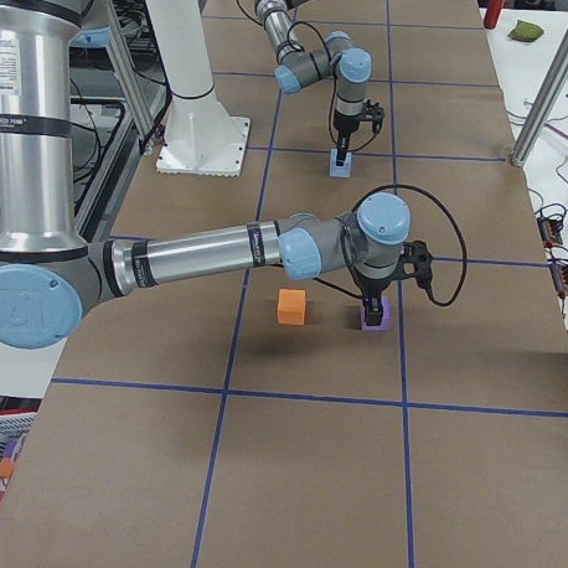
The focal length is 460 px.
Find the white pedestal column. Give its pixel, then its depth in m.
(200, 135), 1.364 m
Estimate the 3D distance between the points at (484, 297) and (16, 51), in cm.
105.5
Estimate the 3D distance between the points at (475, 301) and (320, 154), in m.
0.666
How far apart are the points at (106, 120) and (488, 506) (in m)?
2.694
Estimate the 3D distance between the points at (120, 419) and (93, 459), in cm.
8.8
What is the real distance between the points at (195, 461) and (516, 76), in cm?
185.9
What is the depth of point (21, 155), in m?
0.553
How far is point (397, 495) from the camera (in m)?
0.902
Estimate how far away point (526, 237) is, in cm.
126.8
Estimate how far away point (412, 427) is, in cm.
97.8
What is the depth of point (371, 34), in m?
1.881
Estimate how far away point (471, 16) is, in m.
1.978
